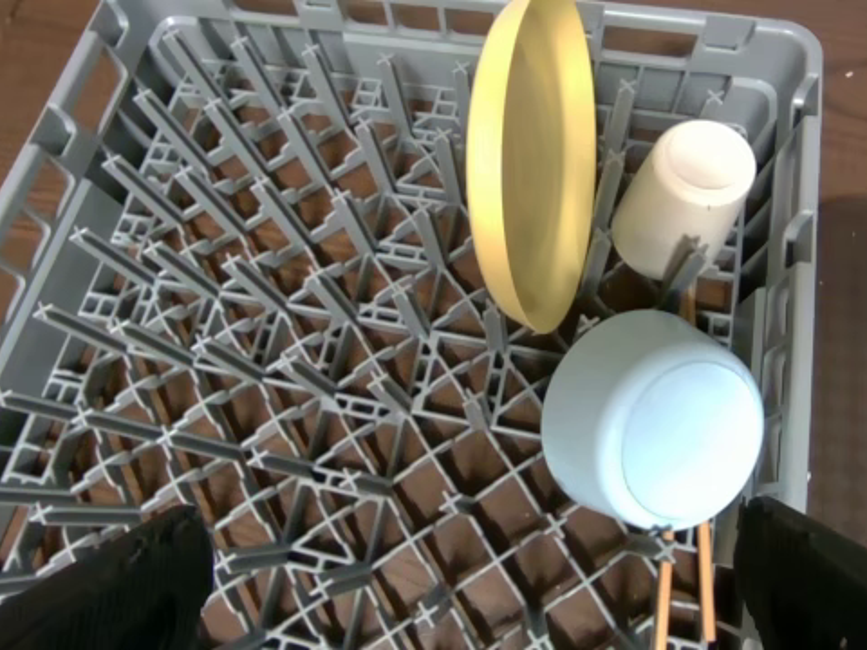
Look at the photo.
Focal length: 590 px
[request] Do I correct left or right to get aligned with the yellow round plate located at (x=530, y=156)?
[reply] Right
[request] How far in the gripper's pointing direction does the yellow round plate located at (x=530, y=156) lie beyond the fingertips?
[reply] Approximately 281 mm
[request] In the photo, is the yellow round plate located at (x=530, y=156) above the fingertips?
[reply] Yes
